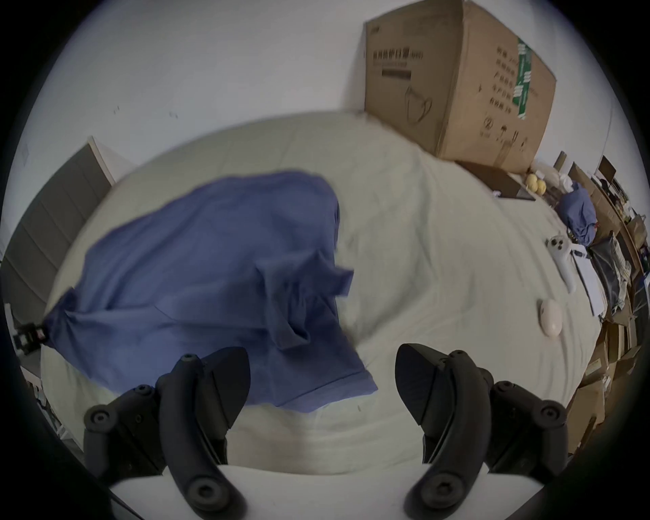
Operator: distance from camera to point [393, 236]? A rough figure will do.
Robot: Its depth is about 23 centimetres.
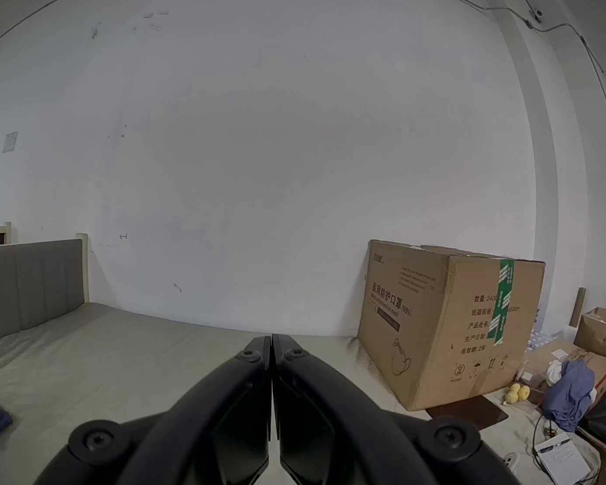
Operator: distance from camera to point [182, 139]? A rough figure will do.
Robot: Its depth is about 106 centimetres.
